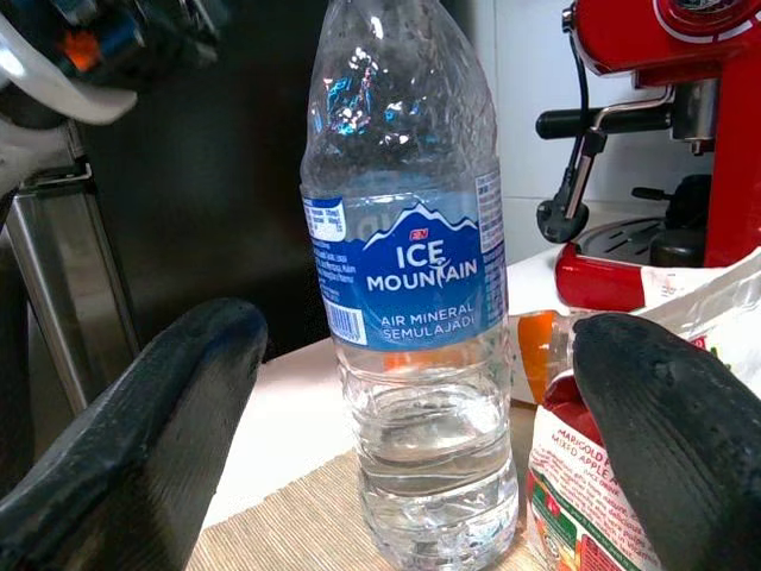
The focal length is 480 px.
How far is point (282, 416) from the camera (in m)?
0.289
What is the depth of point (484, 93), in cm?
13.9
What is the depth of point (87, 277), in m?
0.403
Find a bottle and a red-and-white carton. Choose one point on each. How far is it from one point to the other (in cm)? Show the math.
Bottle: at (415, 297), depth ≈ 13.2 cm
Red-and-white carton: at (593, 499), depth ≈ 13.6 cm
Gap across the image ≈ 7.7 cm
Depth gap = 13.6 − 13.2 = 0.4 cm
Total distance = √(gap across the image² + depth gap²) = √(7.7² + 0.4²) = 7.7 cm
